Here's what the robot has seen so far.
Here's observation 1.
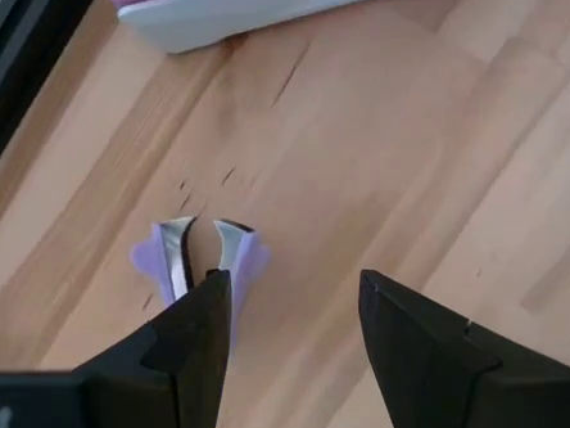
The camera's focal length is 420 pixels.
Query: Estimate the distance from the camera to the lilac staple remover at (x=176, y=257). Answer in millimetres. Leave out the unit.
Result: 152
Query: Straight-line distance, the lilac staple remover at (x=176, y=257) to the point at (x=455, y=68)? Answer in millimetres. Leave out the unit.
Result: 124
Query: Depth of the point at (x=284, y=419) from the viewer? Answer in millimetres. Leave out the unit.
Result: 158
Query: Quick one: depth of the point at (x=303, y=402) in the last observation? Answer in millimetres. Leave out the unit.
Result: 158
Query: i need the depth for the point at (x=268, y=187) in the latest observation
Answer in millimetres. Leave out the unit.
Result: 163
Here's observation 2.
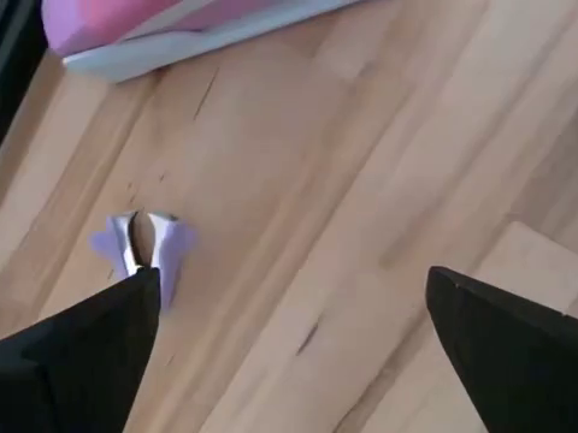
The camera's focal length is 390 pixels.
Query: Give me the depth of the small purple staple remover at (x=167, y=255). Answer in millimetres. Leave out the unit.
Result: 187
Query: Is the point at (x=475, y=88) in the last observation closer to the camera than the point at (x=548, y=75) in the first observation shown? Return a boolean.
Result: false
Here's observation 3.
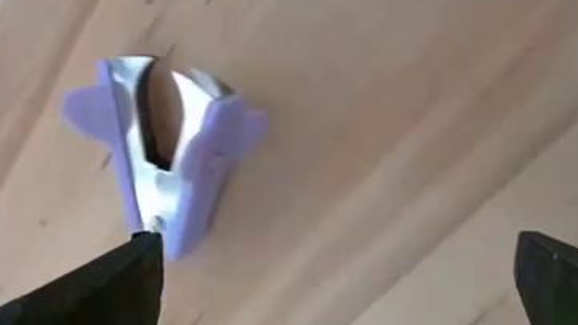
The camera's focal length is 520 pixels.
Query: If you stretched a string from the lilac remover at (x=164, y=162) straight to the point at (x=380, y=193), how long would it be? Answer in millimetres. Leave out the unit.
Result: 58
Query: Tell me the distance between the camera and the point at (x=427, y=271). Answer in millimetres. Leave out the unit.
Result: 133
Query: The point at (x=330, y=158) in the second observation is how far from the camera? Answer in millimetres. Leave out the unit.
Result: 192
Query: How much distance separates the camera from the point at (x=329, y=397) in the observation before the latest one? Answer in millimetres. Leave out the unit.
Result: 197
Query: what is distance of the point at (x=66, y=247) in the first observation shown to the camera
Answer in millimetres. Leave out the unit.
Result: 170
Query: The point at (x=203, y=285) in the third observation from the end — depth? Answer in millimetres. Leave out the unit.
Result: 92
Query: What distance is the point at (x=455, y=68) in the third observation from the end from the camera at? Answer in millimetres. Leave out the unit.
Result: 158
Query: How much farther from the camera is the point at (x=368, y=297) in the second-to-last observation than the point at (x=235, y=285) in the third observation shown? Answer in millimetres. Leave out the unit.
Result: 41
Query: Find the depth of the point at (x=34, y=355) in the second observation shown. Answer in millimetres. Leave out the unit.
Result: 58
